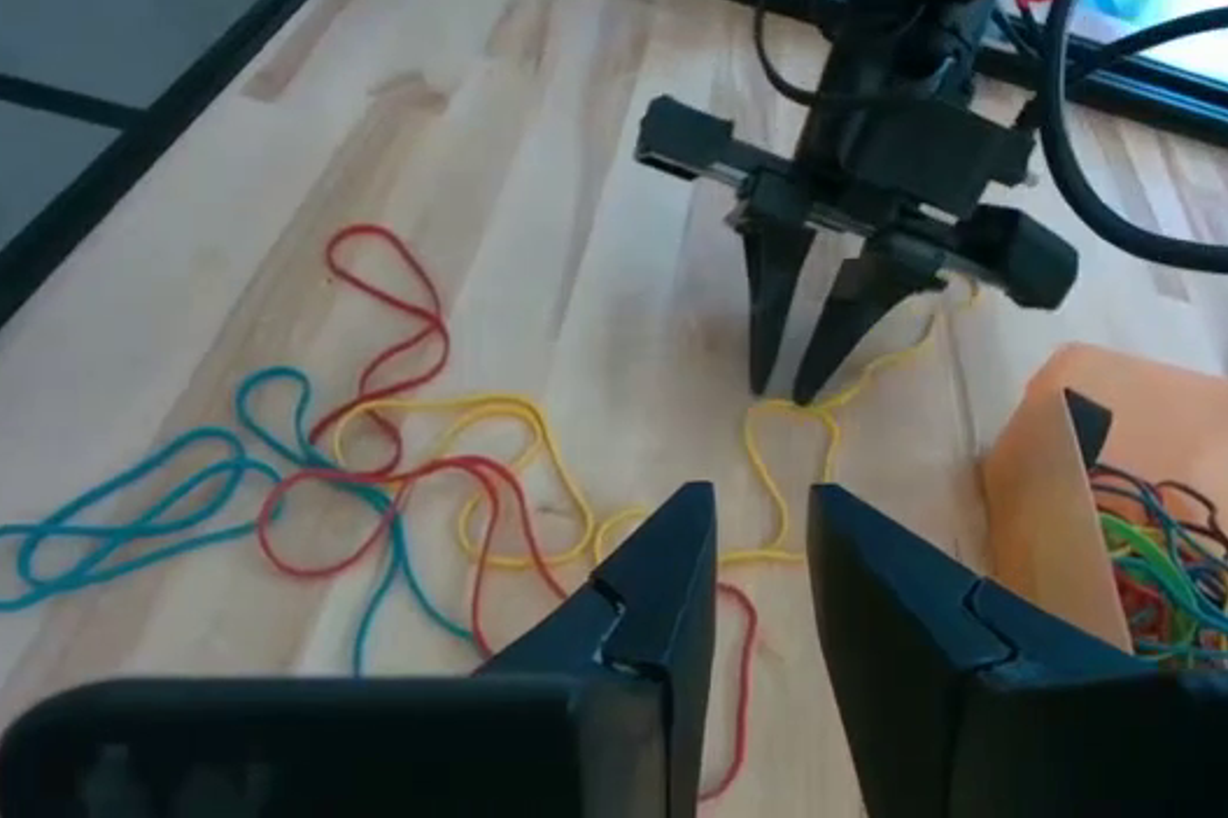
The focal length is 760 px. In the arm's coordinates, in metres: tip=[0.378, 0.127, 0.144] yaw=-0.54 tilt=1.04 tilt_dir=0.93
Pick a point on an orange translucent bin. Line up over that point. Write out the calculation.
Orange translucent bin: at (1219, 434)
Spot straight below the gripper: (649, 770)
Gap right in the image ≈ 0.237 m
Gap up in the image ≈ 0.137 m
Image right, in the arm's axes = (cos(yaw), sin(yaw)) = (cos(-0.54), sin(-0.54)) = (0.858, -0.514)
Image up, in the arm's axes = (-sin(yaw), cos(yaw)) = (0.514, 0.858)
Move = gap right × image right + gap up × image up = 0.237 × (0.858, -0.514) + 0.137 × (0.514, 0.858) = (0.274, -0.004) m
New position = tip + move = (0.378, 0.127) + (0.274, -0.004) = (0.652, 0.123) m
Length of the move = √(0.274² + (-0.004)²) = 0.274 m
Already lined up (within 0.02 m)? 0.274 ≥ 0.02, so no
